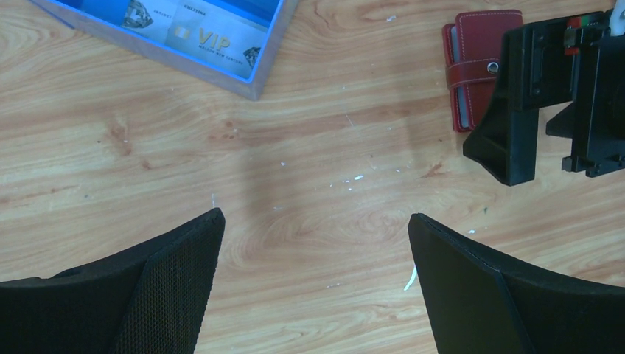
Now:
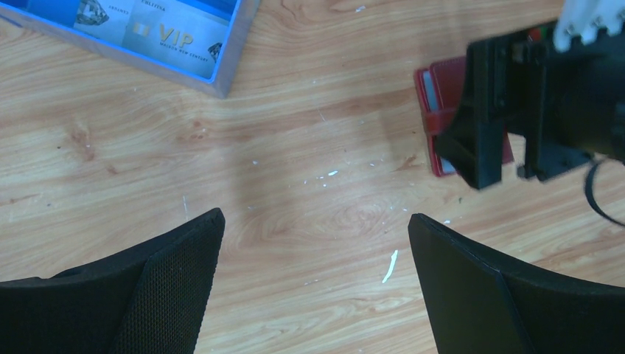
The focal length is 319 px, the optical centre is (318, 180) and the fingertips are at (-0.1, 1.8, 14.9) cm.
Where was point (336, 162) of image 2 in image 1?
[362, 167]
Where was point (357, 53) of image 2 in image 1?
[387, 61]
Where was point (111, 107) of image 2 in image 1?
[149, 105]
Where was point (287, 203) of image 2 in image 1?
[313, 205]
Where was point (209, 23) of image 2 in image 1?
[246, 28]
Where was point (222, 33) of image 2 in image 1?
[258, 38]
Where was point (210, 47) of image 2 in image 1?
[245, 51]
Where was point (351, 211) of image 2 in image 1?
[375, 216]
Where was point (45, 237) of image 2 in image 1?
[80, 227]
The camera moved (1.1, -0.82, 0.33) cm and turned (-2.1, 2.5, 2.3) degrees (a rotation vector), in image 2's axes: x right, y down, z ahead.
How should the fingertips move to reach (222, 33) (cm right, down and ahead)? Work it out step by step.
Same point in image 1: (258, 38)
Lens distortion: small
Corrected for the turn = (258, 38) rotated by (2.1, -2.5, -2.3) degrees = (236, 25)
Shift in x = 236 − 222 = 14 px
Pixels from centre = 236 − 318 = -82 px
Depth = (focal length × move right − pixels from centre × move ahead) / shift = (319 × 1.1 − (-82) × 0.33) / 14 = (350.9 − (-27.06)) / 14 = 377.96 / 14 = 27.0 cm
Right of the camera = (x − centre x) × depth / focal length = (222 − 318) × 27.0 / 319 = -8.1 cm
Down from the camera = (y − centre y) × depth / focal length = (33 − 180) × 27.0 / 319 = -12.4 cm
From the fingertips = (right, down, depth) − fingertips = (-8.1, -12.4, 27.0) − (-0.1, 1.8, 14.9) = (-8.0, -14.2, 12.1) cm
Between the fingers? no
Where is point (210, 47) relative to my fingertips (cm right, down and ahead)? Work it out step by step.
Same point in image 1: (245, 51)
Lens distortion: small, but the parallax is too slight for a reliable depth
Depth by eye ≈ 26.2 cm
Right of the camera = (x − centre x) × depth / focal length = (210 − 318) × 26.2 / 319 = -8.9 cm
Down from the camera = (y − centre y) × depth / focal length = (47 − 180) × 26.2 / 319 = -10.9 cm
From the fingertips = (right, down, depth) − fingertips = (-8.9, -10.9, 26.2) − (-0.1, 1.8, 14.9) = (-8.8, -12.7, 11.3) cm
Between the fingers? no
